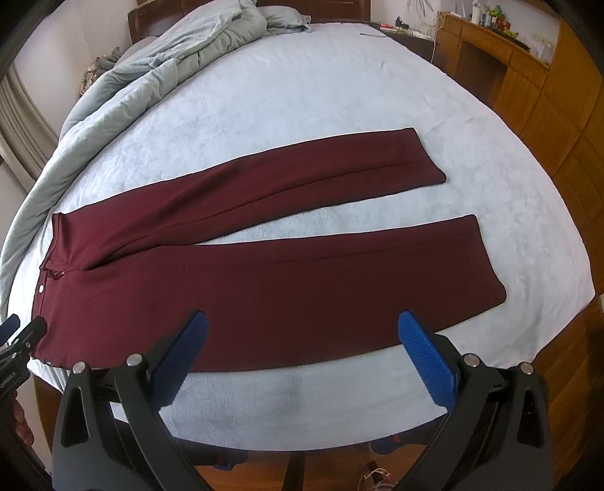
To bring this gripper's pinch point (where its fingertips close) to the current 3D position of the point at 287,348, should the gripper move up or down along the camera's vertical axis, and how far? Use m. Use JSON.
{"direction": "down", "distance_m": 0.072}

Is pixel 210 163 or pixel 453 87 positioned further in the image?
pixel 453 87

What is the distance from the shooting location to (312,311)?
258mm

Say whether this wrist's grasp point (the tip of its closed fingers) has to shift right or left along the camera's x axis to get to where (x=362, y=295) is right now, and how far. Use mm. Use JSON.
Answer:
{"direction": "right", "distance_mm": 68}

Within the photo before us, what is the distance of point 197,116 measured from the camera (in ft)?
1.70

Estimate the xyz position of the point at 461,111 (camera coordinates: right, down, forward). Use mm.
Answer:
(425, -373, 429)

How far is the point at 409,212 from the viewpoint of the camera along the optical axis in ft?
0.99

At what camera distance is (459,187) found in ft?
1.02

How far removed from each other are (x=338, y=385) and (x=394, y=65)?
93.8cm

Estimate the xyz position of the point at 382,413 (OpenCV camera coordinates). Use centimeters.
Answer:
(9.0, 18.3, 20.3)

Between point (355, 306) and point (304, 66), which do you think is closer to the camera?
point (355, 306)

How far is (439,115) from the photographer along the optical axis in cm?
41.2

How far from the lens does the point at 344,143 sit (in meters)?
0.36

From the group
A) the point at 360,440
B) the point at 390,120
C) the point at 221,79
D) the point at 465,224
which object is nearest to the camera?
the point at 360,440

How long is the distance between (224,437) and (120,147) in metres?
0.80

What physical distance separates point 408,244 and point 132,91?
1.00m

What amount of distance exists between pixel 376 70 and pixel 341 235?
0.64 metres

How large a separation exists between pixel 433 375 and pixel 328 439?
0.674 ft

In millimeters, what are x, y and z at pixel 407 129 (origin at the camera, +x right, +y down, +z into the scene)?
(203, -233, 371)

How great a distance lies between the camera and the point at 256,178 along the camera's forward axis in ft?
1.15

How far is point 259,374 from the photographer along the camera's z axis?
234 mm

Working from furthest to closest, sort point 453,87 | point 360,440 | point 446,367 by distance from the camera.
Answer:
point 453,87 > point 360,440 > point 446,367

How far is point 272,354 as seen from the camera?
0.24m

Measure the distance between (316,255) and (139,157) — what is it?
0.54 meters

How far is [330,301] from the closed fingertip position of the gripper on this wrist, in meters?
0.14

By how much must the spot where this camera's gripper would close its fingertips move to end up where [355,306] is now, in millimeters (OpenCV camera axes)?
(59, 28, 126)

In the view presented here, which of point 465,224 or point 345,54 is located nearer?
point 465,224
